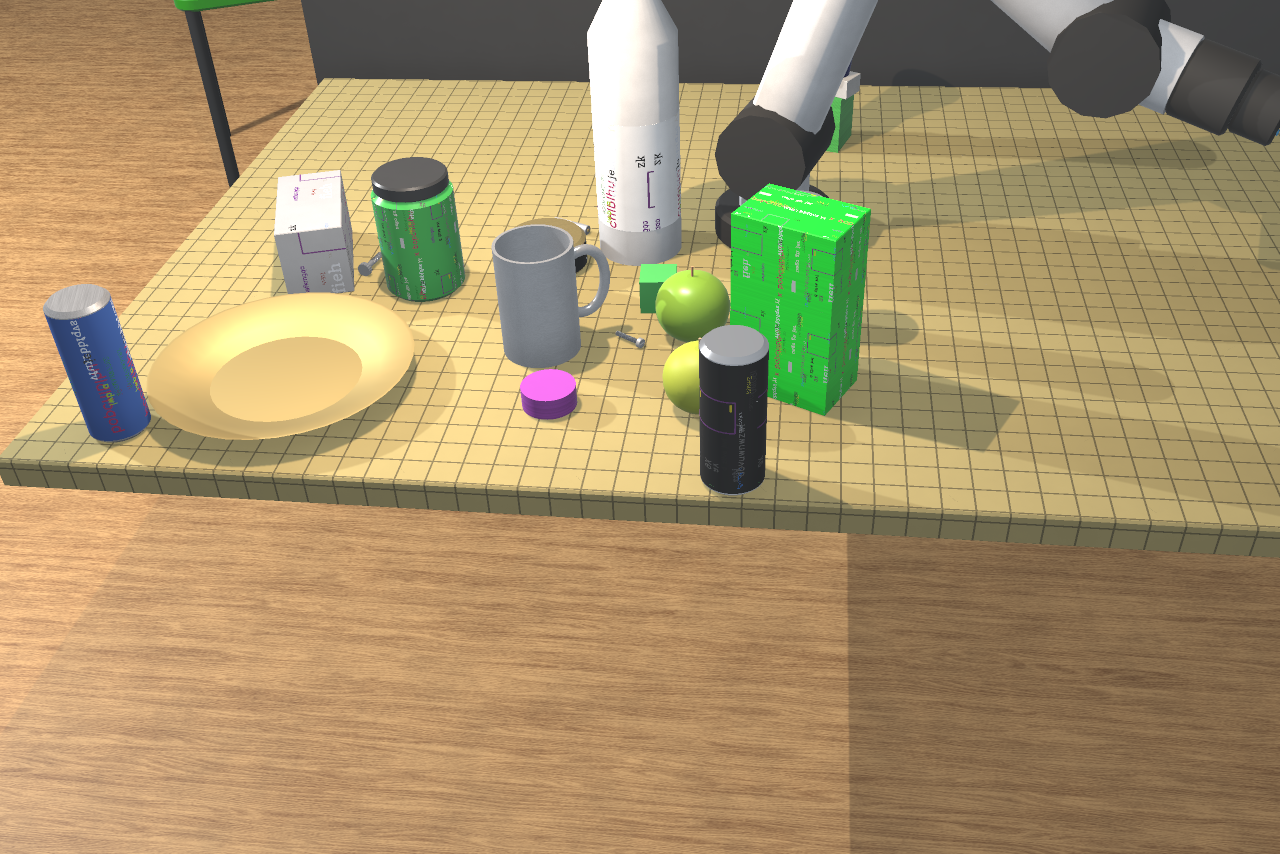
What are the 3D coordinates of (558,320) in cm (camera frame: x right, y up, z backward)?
(-7.4, 9.7, -113.8)

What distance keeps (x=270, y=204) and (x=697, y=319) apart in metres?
0.596

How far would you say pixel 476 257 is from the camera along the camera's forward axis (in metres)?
1.336

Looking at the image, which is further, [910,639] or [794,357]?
[910,639]

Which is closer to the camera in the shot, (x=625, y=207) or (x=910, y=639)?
(x=625, y=207)

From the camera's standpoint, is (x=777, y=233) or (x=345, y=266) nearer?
(x=777, y=233)

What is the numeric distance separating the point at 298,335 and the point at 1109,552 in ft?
3.950

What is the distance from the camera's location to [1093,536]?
0.977 metres

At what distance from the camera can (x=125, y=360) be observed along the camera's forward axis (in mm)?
1063

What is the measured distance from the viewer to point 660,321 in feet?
3.838

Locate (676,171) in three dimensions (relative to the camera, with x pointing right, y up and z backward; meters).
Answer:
(0.037, 0.261, -1.271)

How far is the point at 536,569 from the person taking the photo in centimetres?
182.1

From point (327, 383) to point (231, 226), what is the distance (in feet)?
1.215

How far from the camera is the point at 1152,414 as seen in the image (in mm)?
1072

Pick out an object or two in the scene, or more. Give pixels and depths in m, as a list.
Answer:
- mug (542, 293): 1.115 m
- cylinder (548, 394): 1.093 m

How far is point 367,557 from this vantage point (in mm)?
1854

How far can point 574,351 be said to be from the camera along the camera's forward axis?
1173 millimetres

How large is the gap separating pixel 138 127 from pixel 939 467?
2.761 meters
